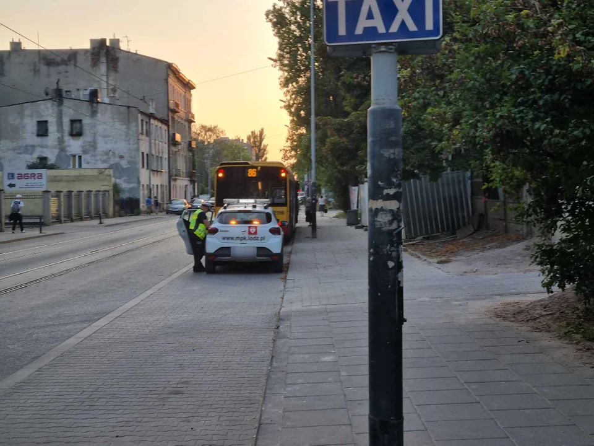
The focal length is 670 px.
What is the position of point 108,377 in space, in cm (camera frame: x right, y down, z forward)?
(-181, 149, 649)

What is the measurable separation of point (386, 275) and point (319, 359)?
3.51 m

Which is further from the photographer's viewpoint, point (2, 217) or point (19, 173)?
point (19, 173)

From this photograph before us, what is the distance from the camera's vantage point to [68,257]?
19766 mm

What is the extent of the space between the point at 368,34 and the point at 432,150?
16.2m

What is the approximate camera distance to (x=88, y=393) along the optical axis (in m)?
5.96

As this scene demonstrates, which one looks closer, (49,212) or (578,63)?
(578,63)

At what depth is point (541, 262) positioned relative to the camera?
7.52 meters

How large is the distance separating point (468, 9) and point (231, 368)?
4919mm

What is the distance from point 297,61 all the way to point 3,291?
27.0 meters

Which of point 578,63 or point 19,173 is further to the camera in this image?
point 19,173

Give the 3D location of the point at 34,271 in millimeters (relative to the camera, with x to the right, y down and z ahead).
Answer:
(-6174, 1144, 15891)

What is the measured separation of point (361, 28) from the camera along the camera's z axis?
3631mm

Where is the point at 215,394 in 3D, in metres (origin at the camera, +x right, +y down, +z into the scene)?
(-0.71, 1.49, 5.87)

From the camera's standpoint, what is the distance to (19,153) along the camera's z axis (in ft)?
192

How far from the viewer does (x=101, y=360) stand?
7164mm

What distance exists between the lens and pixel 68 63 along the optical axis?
65375 mm

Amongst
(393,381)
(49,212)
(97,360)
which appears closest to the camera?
(393,381)

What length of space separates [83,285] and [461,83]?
29.5 feet

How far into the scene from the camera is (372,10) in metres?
3.62

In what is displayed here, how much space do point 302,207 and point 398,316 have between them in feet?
209

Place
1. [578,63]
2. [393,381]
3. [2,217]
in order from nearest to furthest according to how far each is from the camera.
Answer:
[393,381] → [578,63] → [2,217]

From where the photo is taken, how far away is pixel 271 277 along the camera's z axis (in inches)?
584
